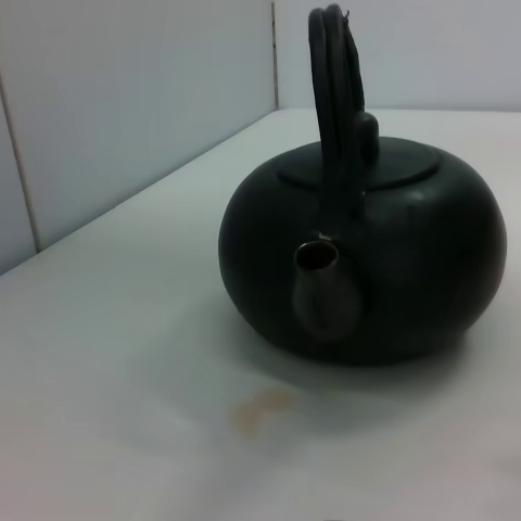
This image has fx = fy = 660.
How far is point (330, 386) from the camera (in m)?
0.301
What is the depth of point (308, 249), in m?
0.239
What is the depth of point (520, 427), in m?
0.265
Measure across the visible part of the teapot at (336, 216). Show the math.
Real span ≈ 11.5 cm
Edges: (233, 303), (423, 144)
Span in the image = √((423 - 233)² + (303 - 144)²) = 248 px
